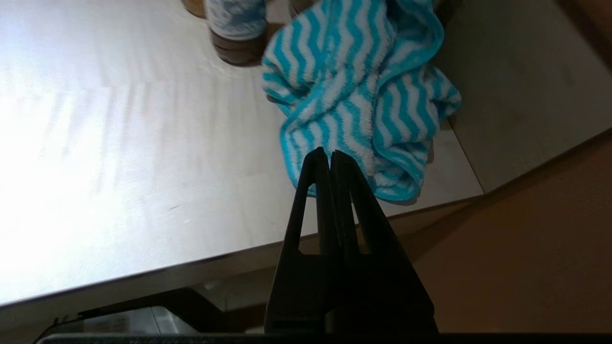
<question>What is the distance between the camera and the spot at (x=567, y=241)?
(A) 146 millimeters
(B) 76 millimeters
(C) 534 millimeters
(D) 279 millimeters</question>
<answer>(D) 279 millimeters</answer>
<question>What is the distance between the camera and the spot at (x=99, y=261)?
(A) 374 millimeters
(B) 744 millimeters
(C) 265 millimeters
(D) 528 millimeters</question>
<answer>(C) 265 millimeters</answer>
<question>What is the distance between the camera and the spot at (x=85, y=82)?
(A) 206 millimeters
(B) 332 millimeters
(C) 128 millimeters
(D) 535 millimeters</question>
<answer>(B) 332 millimeters</answer>
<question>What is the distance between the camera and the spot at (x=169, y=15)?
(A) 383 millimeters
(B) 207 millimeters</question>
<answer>(A) 383 millimeters</answer>
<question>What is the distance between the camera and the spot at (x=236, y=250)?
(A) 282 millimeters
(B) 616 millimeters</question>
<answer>(A) 282 millimeters</answer>
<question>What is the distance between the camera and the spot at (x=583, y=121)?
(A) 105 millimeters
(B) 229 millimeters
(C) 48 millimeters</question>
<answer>(B) 229 millimeters</answer>
